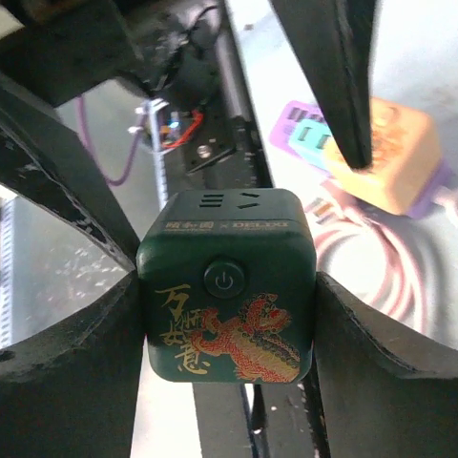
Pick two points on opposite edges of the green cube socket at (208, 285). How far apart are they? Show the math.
True span: about 5.3 cm
Endpoints: (141, 285), (314, 285)
Apparent span = 314 - 141 = 173 px
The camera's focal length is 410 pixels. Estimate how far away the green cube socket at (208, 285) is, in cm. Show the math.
Depth = focal length * true span / apparent span = 410 * 5.3 / 173 = 12.6 cm
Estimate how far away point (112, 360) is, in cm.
9.6
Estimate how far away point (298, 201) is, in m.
0.156
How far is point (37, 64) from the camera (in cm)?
12.9
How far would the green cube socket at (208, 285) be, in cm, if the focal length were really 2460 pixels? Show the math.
Depth = focal length * true span / apparent span = 2460 * 5.3 / 173 = 75.4 cm
